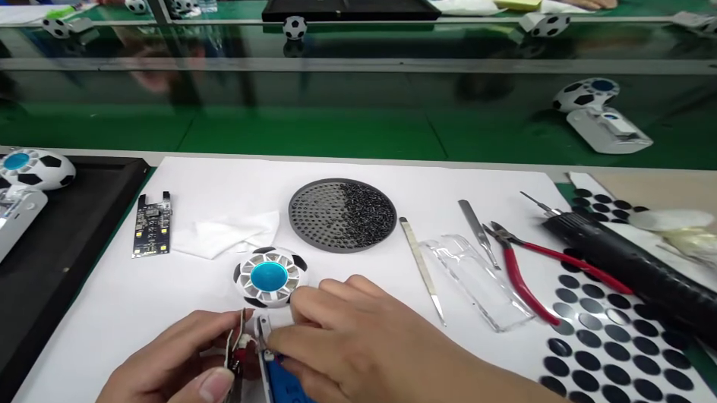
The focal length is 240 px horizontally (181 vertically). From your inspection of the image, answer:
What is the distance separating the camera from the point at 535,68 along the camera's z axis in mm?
1261

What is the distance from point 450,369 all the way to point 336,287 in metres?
0.08

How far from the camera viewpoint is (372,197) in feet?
0.96

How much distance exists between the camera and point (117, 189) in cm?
20.5

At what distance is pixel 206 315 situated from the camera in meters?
0.15

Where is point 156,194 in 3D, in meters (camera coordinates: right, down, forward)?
(-0.241, -0.011, 0.231)

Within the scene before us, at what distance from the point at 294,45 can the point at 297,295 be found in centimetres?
81.8

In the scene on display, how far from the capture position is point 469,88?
1501 mm

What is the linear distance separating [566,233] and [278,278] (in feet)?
0.98

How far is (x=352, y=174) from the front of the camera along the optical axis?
32.4cm

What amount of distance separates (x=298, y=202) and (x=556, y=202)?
30.9 centimetres

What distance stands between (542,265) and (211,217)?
348 millimetres

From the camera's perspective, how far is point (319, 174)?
1.020ft

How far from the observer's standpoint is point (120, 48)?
2.940 ft

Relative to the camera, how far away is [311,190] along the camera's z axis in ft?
0.94

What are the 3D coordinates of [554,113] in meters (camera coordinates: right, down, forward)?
(0.313, -0.198, 0.536)

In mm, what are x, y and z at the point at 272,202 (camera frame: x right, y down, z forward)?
(-100, 2, 266)

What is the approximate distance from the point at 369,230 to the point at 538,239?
0.18 metres
